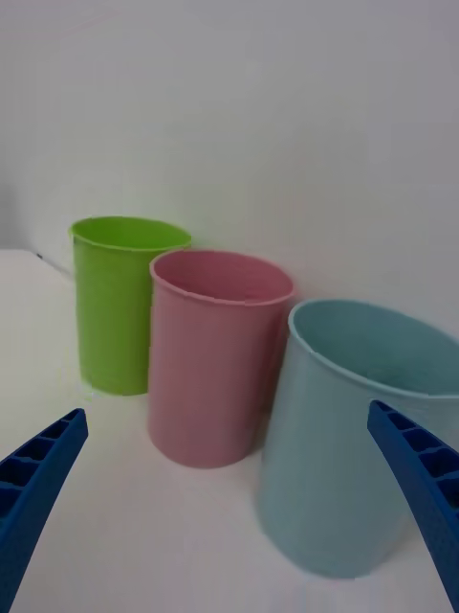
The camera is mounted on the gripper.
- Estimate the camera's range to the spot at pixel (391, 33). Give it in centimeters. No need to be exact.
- roughly 35 cm
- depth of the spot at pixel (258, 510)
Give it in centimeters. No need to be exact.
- roughly 40 cm
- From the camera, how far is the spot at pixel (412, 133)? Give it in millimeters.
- roughly 353 mm
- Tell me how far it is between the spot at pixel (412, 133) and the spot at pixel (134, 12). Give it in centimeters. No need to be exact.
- roughly 45 cm
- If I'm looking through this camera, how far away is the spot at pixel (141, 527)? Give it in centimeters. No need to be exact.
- roughly 37 cm
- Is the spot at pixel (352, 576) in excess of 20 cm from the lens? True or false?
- true
